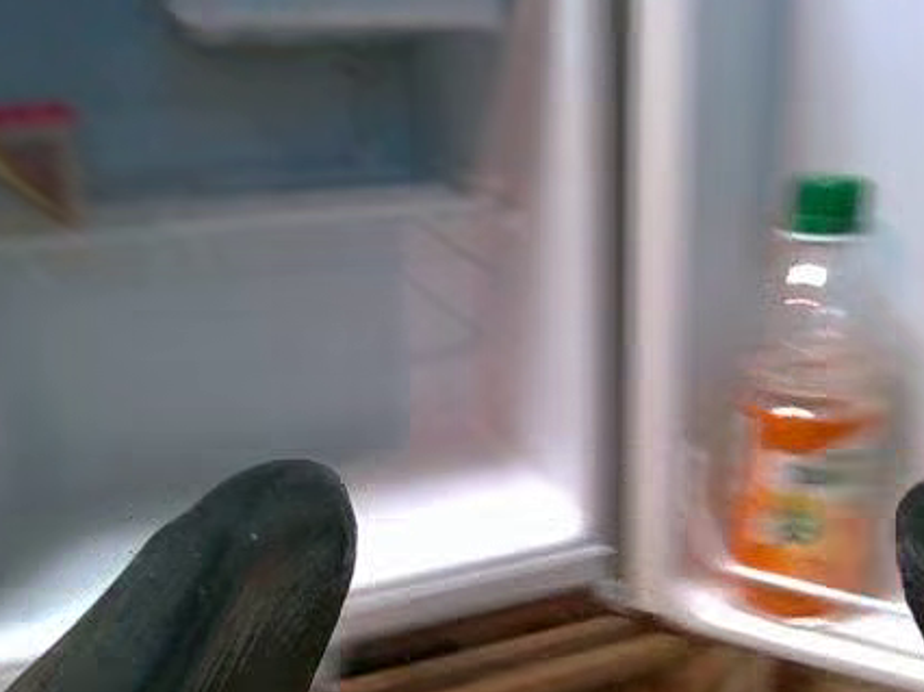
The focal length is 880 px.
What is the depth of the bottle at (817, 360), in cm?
37.7
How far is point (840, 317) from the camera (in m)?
0.369
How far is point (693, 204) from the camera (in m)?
0.392
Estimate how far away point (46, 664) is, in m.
0.062
